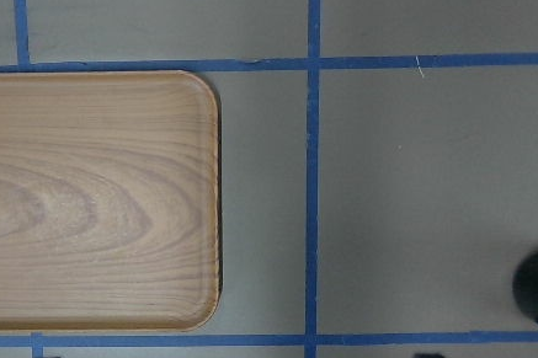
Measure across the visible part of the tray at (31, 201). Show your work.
Physical size: about 22.5 cm
Edges: (33, 74), (36, 329)
Size in pixels = sqrt((36 - 33)^2 + (329 - 74)^2) = 255 px
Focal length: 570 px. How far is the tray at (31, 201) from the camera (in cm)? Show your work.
Depth = focal length * physical size / size in pixels = 570 * 22.5 / 255 = 50.3 cm
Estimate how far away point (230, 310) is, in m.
0.504
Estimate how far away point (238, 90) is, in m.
0.481
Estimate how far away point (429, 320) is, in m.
0.502
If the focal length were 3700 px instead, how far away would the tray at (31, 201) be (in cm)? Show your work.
Depth = focal length * physical size / size in pixels = 3700 * 22.5 / 255 = 326.5 cm
